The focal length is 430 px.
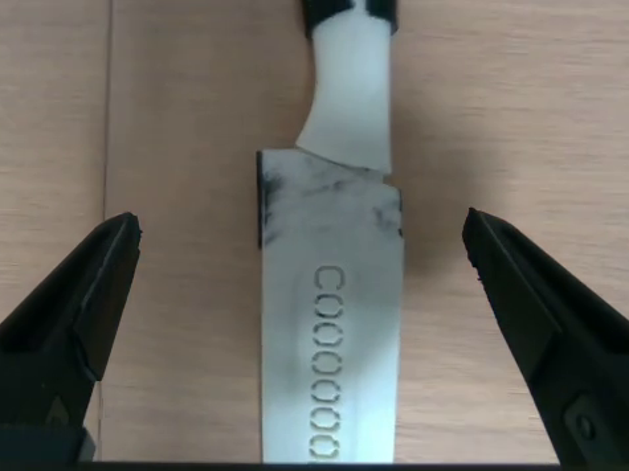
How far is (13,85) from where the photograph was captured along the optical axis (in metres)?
0.15

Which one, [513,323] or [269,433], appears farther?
[269,433]

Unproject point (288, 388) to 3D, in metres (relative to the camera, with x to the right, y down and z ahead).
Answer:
(-0.009, 0.052, 0.148)

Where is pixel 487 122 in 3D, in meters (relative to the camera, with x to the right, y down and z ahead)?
(0.063, -0.041, 0.163)

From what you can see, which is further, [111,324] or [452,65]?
[452,65]

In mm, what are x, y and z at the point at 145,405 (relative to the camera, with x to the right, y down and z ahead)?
(-63, 63, 154)

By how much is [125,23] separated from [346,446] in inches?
6.74

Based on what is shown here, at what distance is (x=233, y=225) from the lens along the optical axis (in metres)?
0.16

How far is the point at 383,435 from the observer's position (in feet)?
0.50

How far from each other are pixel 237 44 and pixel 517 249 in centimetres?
11.8

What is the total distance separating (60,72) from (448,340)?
0.17m

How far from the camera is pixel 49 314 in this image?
0.258ft

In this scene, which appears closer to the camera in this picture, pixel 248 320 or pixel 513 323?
pixel 513 323

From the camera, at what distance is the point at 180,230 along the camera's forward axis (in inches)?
6.10

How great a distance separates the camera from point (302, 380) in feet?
0.48

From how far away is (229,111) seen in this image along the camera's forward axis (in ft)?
0.51

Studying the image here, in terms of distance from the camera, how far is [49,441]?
0.182ft

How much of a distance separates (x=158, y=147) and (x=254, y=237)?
0.05m

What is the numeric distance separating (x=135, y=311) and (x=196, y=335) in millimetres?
24

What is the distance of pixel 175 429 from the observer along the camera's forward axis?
15.5cm

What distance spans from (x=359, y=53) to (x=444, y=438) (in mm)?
139
